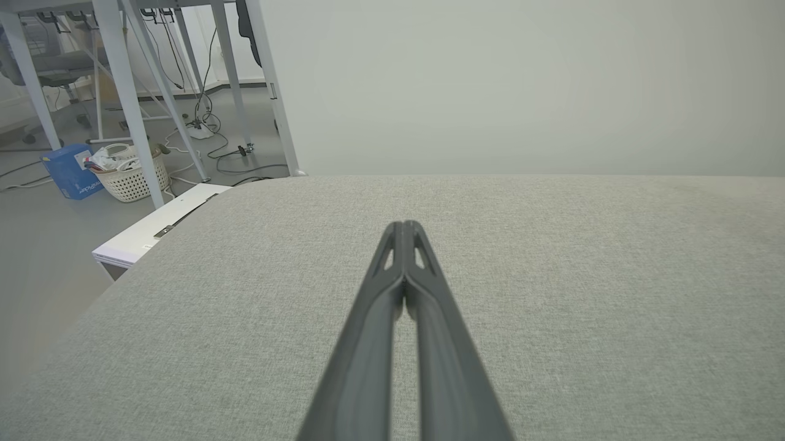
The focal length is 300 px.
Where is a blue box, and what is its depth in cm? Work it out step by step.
Location: (77, 181)
Edge pixels: (63, 147), (82, 198)
Size in pixels = √((82 − 63)² + (198 − 147)²) = 54 px
True size ≈ 23.4 cm
Depth = focal length × true size / size in pixels = 300 × 23.4 / 54 = 130.0 cm
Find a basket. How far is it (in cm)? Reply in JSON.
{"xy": [124, 182], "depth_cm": 117.4}
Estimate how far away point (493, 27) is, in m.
0.529
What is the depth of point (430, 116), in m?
0.640
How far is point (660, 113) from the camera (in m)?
0.565
